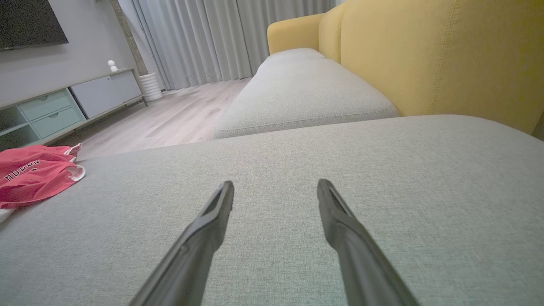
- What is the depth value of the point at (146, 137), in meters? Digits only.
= 1.740
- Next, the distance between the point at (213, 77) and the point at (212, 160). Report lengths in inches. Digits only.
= 151.4
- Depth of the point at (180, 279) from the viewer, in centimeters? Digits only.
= 6.1
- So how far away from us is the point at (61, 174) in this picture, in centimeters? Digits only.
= 36.5
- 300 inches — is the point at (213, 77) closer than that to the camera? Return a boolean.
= True
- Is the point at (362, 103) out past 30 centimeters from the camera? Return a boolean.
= True
